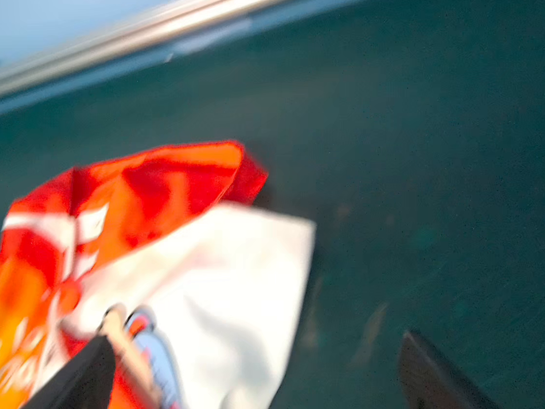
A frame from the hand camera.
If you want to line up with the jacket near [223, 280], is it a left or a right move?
That's left.
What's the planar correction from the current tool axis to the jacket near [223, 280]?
It's 1.9cm left and 12.6cm down in the gripper's frame.
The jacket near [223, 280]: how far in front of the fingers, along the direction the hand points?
15.0cm.
